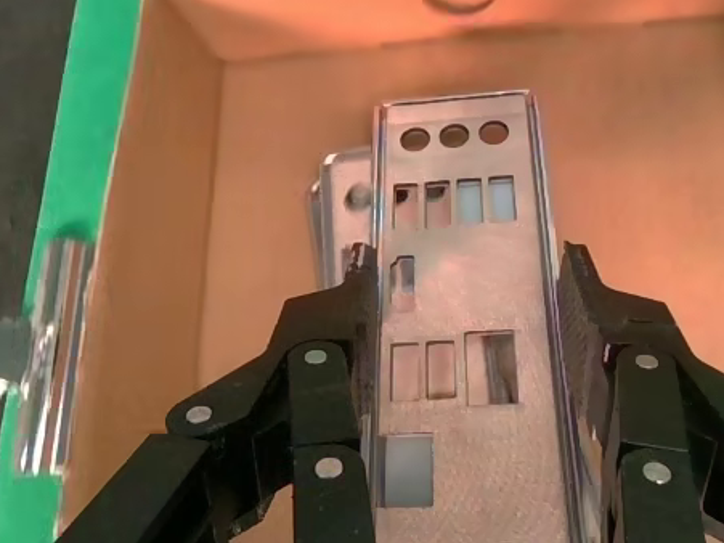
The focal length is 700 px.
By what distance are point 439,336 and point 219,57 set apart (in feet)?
0.544

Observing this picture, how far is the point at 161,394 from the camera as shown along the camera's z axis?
0.236m

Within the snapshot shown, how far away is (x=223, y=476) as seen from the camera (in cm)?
11.2

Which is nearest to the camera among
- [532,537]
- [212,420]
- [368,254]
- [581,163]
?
[212,420]

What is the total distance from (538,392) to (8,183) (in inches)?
12.69

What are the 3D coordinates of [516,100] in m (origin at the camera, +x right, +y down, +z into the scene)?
(0.042, -0.047, 0.186)

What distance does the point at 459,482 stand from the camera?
142 millimetres

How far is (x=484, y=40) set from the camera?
252mm

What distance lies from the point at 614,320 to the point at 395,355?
0.051 metres

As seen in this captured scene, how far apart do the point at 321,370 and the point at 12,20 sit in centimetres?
37.7

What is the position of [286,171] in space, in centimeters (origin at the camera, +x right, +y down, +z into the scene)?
(-2.7, -3.7, 25.9)

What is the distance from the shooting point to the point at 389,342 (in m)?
0.161

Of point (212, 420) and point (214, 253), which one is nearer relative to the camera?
point (212, 420)

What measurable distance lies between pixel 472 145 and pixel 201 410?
0.103 metres

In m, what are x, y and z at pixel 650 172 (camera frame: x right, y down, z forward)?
(0.098, -0.033, 0.226)

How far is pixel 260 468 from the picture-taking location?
0.120 m

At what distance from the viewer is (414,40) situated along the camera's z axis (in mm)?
258

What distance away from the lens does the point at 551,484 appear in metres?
0.138

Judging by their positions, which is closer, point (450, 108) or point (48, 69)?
point (450, 108)

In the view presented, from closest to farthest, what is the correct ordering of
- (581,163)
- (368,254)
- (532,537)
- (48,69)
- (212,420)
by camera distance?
(212,420) < (532,537) < (368,254) < (581,163) < (48,69)

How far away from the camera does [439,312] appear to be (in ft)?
0.532

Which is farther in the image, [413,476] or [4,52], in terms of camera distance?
[4,52]

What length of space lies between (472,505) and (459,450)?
0.011 meters
